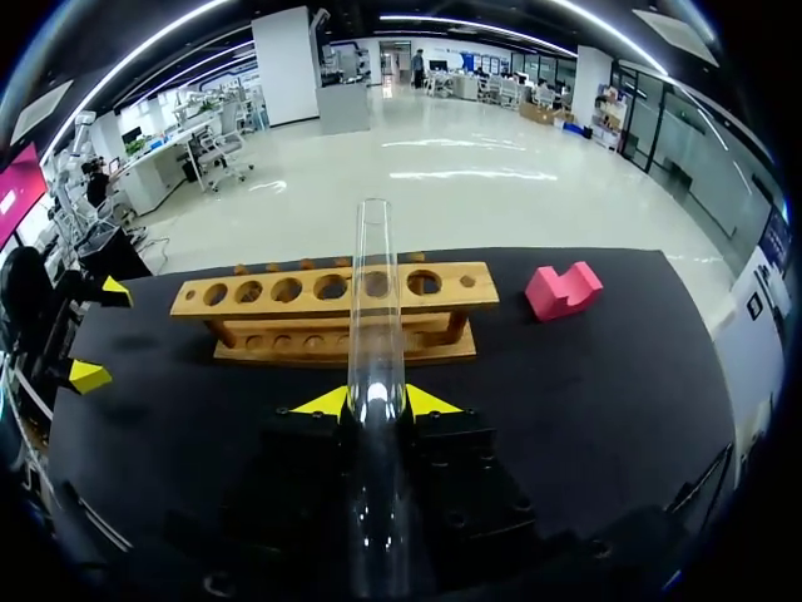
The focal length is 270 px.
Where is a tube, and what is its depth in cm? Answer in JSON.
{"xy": [380, 502], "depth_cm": 7.2}
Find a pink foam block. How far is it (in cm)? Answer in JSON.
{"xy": [555, 295], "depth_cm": 21.2}
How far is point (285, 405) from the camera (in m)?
0.19
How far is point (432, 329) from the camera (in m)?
0.22
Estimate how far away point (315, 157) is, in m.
2.65
